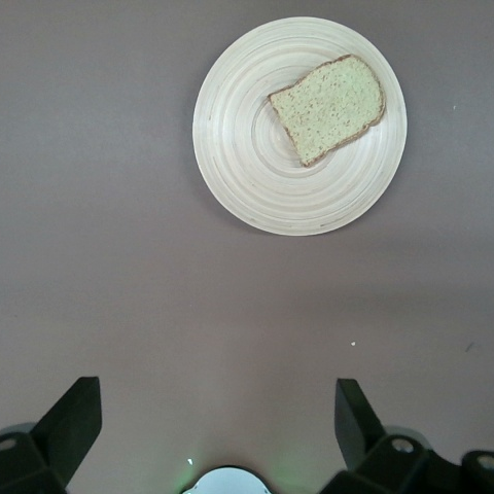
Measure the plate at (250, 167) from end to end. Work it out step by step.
Physical size ≈ 30.8 cm
Endpoints: (265, 229), (334, 22)
Size in the image = √((334 - 265)² + (229 - 22)²) = 218 px
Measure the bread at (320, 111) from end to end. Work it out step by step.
Physical size ≈ 14.3 cm
Endpoints: (286, 132), (378, 79)
Size in the image = √((378 - 286)² + (132 - 79)²) = 106 px
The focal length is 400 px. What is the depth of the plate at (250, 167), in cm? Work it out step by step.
Depth = focal length × physical size / size in the image = 400 × 30.8 / 218 = 56.5 cm
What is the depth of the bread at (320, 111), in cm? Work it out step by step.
Depth = focal length × physical size / size in the image = 400 × 14.3 / 106 = 54.0 cm
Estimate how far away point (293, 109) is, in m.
0.576
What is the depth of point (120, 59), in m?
0.596
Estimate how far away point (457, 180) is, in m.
0.601
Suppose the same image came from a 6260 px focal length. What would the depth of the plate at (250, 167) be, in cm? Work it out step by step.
Depth = focal length × physical size / size in the image = 6260 × 30.8 / 218 = 884.4 cm
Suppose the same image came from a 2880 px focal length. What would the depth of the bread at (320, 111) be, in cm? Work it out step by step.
Depth = focal length × physical size / size in the image = 2880 × 14.3 / 106 = 388.5 cm
